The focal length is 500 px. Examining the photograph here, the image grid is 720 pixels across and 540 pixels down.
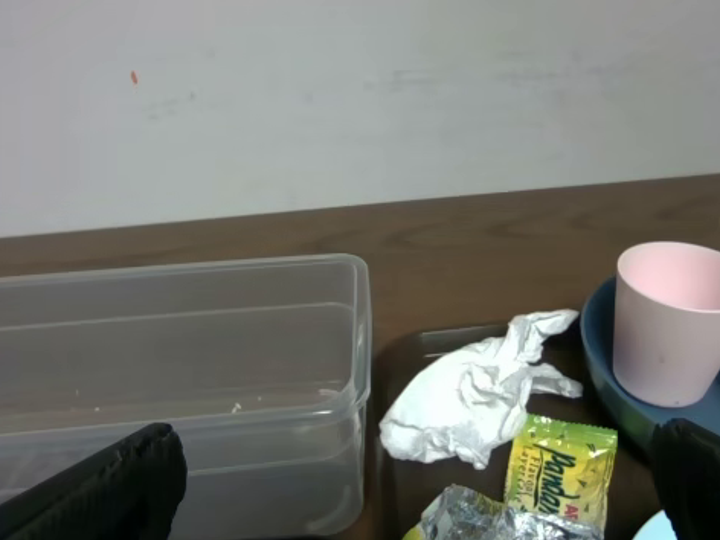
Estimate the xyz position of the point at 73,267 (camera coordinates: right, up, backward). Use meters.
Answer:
(-0.296, 0.002, -0.549)

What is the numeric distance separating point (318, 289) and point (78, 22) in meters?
0.422

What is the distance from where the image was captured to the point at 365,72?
21.43 inches

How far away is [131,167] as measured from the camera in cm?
59.5

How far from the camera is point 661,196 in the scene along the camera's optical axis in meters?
0.569

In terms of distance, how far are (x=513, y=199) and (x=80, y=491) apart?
58.4 cm

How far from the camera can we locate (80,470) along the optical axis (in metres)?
0.078

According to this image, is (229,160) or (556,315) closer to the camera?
(556,315)

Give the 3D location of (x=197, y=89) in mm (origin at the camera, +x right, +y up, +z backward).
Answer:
(-172, 194, -552)

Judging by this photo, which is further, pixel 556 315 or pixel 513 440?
pixel 556 315

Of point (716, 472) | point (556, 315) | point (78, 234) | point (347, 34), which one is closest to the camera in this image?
point (716, 472)

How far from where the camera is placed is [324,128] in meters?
0.574

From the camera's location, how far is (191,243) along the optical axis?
0.574 m

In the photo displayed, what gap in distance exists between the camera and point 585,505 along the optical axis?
0.796ft

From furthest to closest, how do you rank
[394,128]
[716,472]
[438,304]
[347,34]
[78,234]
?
[78,234]
[394,128]
[347,34]
[438,304]
[716,472]

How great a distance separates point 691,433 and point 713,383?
11.41 inches

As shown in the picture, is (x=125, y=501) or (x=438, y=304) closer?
(x=125, y=501)

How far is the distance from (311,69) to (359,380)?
420 millimetres

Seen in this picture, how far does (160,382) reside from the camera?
13.88 inches

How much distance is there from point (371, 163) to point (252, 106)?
147 mm

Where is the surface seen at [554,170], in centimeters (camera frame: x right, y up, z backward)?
(24.6, 12.7, -60.4)

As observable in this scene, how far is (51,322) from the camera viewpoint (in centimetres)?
33.0
